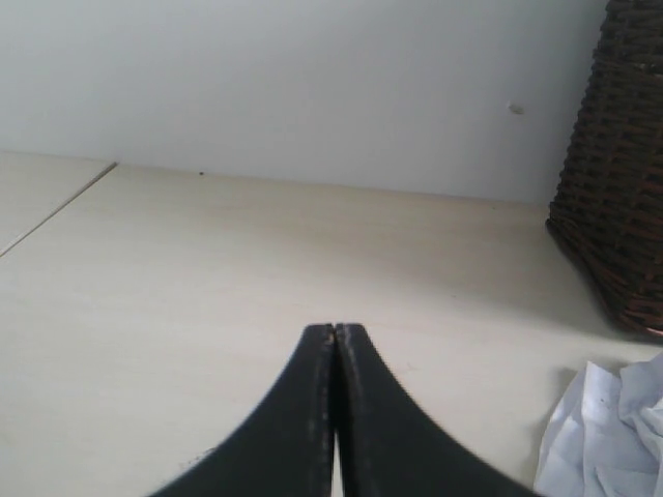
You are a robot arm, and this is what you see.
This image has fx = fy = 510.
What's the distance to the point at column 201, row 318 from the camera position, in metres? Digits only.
0.444
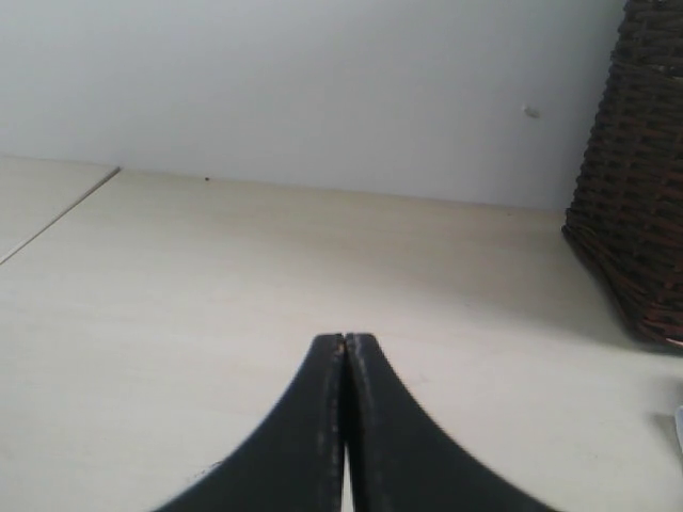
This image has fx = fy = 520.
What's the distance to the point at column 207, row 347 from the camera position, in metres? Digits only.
0.423
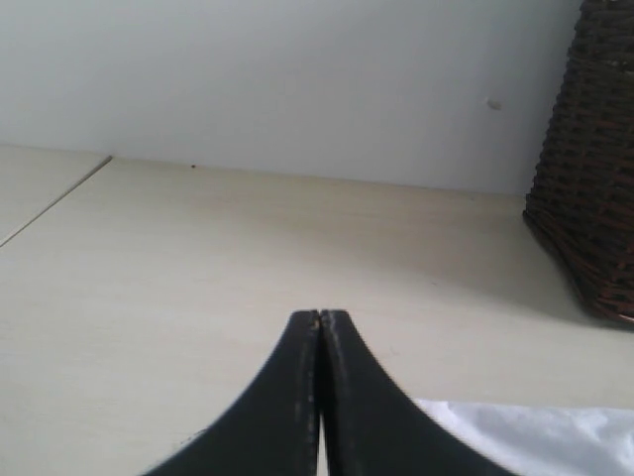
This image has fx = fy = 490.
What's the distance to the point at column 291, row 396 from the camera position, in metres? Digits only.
0.079
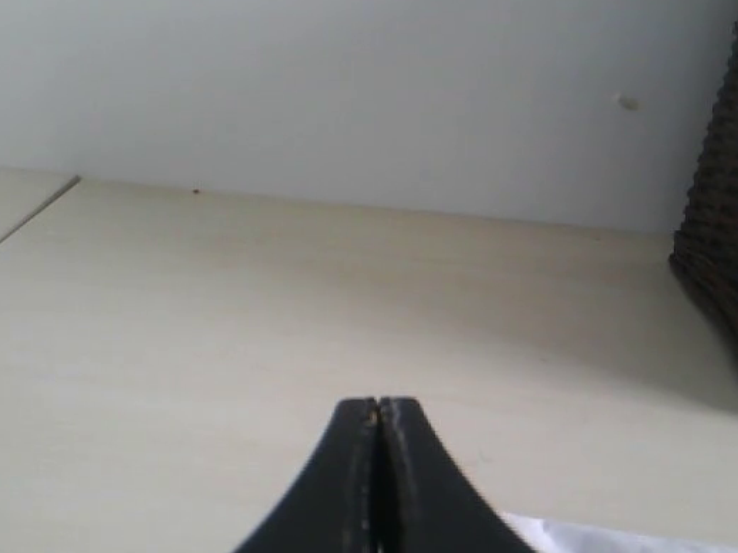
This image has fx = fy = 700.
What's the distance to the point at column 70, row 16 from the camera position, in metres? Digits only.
0.650
